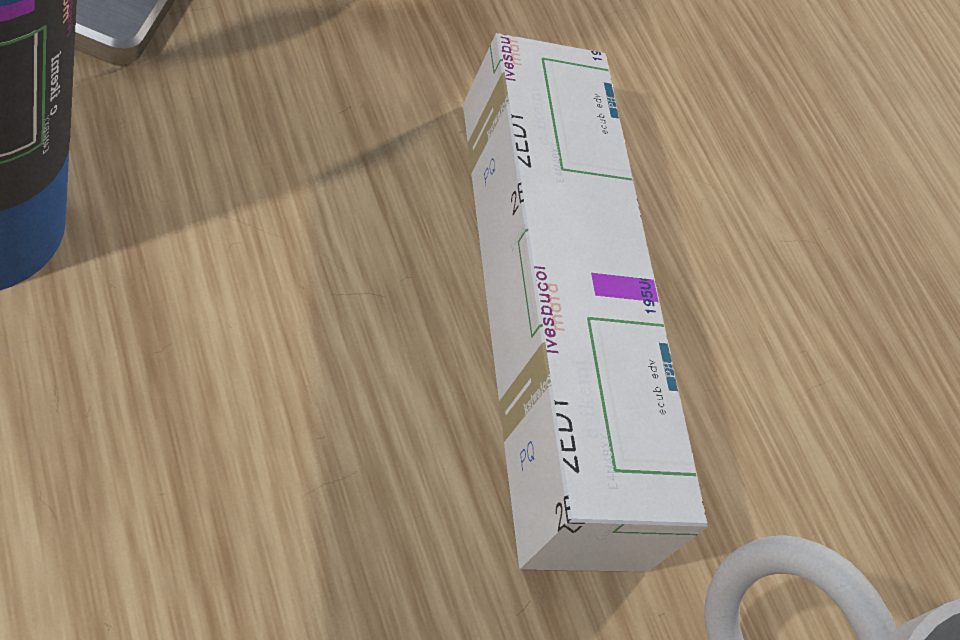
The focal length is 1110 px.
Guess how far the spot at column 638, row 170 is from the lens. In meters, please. 0.455
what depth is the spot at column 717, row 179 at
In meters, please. 0.468
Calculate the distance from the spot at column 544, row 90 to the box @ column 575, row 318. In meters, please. 0.097
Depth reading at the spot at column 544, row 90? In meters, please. 0.400
